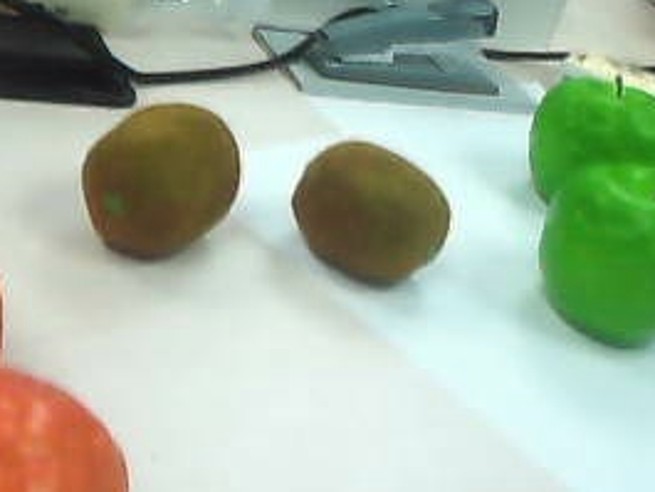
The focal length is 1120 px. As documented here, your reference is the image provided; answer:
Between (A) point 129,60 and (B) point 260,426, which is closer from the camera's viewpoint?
(B) point 260,426

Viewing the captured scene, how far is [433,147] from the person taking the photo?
64.8 cm

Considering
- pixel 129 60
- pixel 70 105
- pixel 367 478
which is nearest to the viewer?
pixel 367 478

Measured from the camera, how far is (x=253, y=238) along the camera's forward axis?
0.502m

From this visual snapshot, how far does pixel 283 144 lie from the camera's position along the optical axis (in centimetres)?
59.5

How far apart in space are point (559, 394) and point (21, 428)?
26.4 cm

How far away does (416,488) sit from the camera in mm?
392

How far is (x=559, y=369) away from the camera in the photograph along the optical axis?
482 millimetres

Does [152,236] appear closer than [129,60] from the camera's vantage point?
Yes

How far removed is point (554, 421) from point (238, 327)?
0.425 ft

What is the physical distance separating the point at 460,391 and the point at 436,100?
306 millimetres

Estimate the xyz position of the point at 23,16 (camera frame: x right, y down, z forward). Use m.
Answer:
(-0.170, -0.128, 0.618)

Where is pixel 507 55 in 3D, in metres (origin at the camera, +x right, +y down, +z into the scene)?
(0.135, -0.143, 0.831)

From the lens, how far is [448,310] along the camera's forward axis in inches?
19.56

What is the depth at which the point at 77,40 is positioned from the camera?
0.601 m

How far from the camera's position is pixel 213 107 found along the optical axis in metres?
0.613

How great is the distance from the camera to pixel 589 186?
0.495 metres

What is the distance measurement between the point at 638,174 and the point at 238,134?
20.8 cm

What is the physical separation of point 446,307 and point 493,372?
0.143 ft

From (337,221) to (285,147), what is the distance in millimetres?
123

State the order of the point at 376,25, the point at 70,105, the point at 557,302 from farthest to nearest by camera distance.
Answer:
the point at 376,25 > the point at 70,105 > the point at 557,302

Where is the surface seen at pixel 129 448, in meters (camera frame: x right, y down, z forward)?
(-0.064, 0.065, 0.368)
